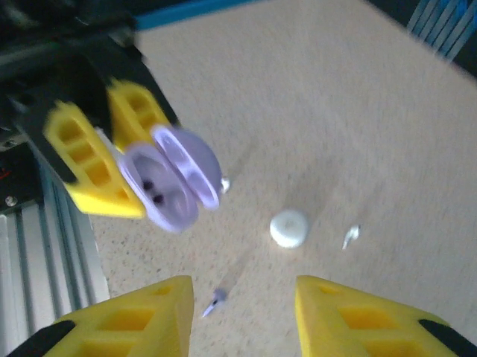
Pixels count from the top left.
Q1. What is the 3D position of the white round disc relative to the camera, given as x, y, z in inches with axes x right, y down, z forward?
A1. 2.4, 2.3, 14.4

